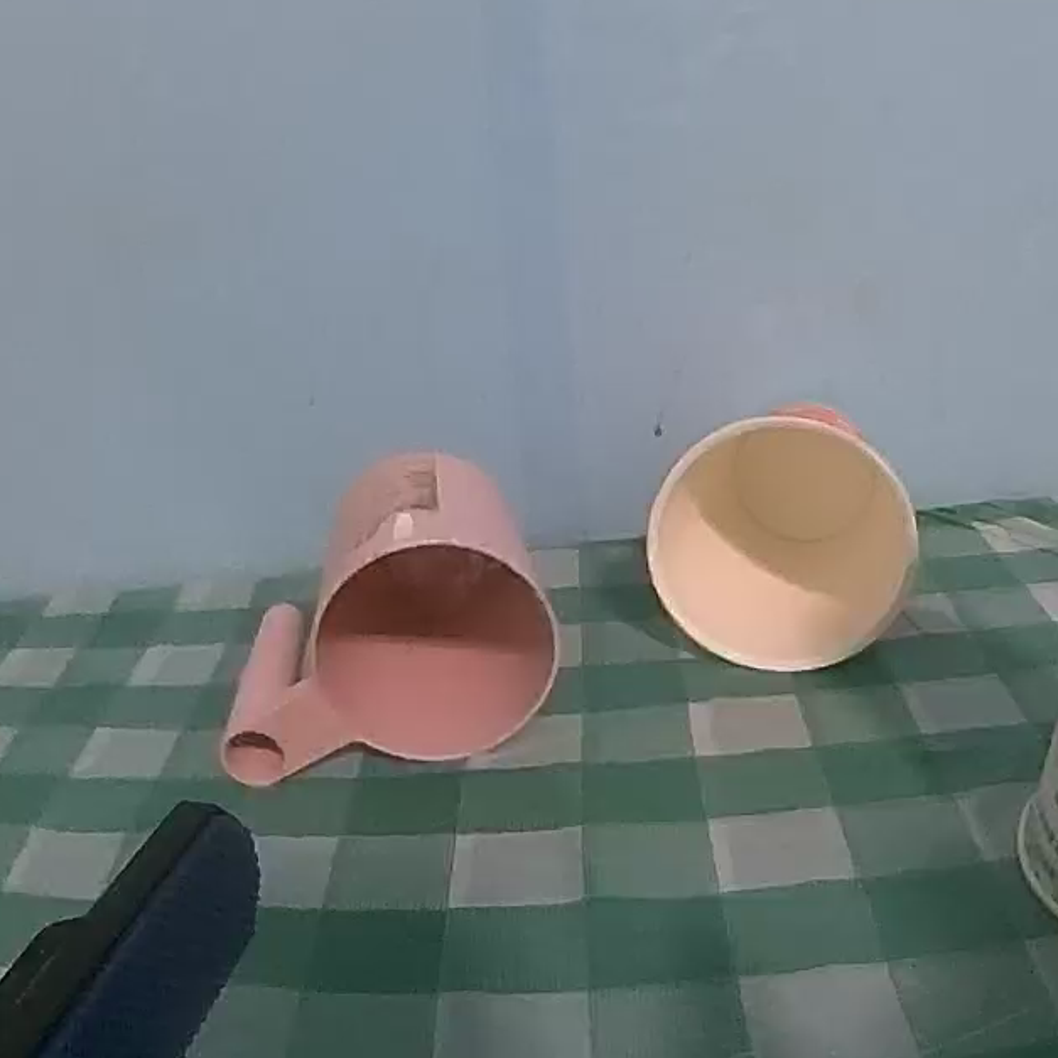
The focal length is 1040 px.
To shift a digital zoom from framing the pink handled mug to framing the white paper cup, which horizontal direction must the view pan in the image, left or right?
right

Suppose the robot is aiming for the pink handled mug but is positioned above the white paper cup by mistake. To fix this, should it move right or left?
left

